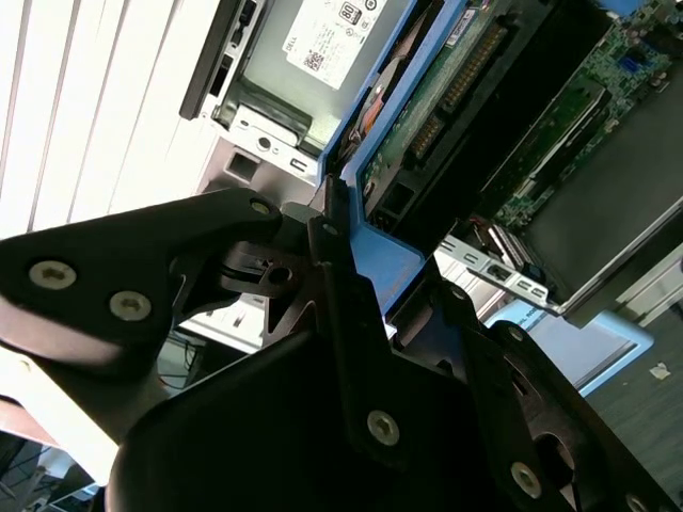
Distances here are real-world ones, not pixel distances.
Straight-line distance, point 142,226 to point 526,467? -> About 8.6cm
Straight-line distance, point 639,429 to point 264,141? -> About 247.5cm
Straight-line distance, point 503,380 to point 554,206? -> About 41.6cm
